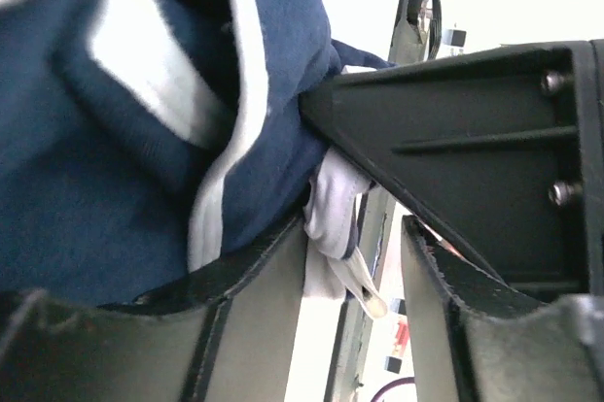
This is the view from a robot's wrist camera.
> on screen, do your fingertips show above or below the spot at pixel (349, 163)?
below
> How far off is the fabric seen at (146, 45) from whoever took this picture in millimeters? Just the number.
71
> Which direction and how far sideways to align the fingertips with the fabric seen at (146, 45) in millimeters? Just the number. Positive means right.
-32
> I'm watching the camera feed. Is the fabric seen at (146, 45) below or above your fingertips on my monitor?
above
